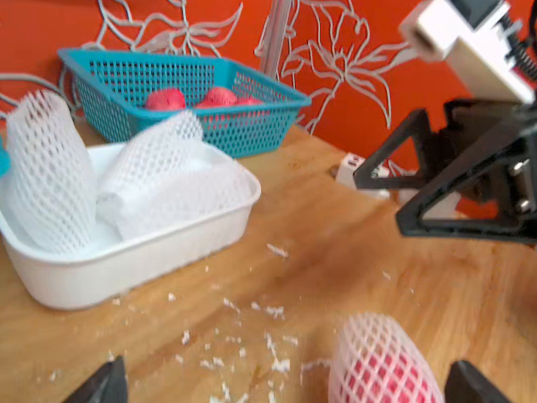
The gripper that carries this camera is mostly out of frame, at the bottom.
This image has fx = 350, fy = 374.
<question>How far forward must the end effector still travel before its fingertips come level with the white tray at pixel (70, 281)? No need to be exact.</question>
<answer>14 cm</answer>
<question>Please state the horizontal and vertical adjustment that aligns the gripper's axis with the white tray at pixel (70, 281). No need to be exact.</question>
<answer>17 cm left, then 10 cm down</answer>
